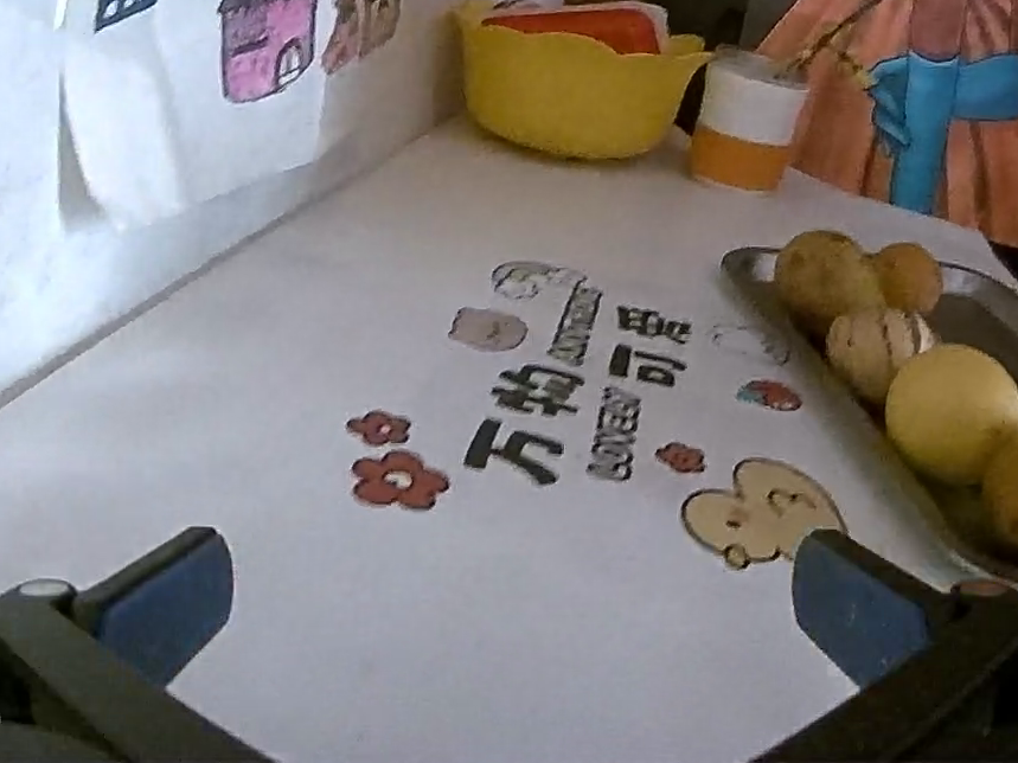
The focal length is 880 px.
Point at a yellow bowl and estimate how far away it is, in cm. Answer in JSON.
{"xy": [554, 91], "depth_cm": 61.3}
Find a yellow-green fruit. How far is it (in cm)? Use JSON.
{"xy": [955, 408], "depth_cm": 30.1}
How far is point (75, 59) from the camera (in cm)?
26.4
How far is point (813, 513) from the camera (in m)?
0.295
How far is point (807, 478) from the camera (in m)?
0.315
